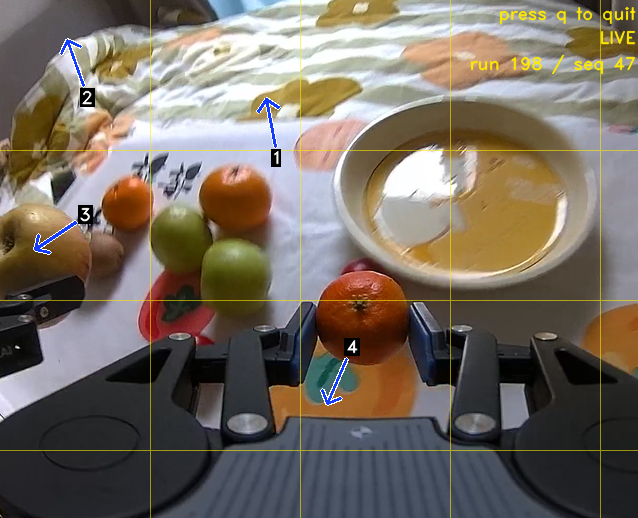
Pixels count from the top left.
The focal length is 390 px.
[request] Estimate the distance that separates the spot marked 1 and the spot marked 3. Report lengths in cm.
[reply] 76.0 cm
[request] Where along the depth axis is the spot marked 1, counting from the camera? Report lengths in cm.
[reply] 82.7 cm
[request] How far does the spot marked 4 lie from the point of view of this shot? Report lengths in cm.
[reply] 22.7 cm
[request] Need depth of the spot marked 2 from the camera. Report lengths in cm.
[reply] 116.1 cm
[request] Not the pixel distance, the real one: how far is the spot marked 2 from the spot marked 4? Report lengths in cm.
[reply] 171.4 cm
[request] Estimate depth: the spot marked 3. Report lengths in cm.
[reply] 15.8 cm
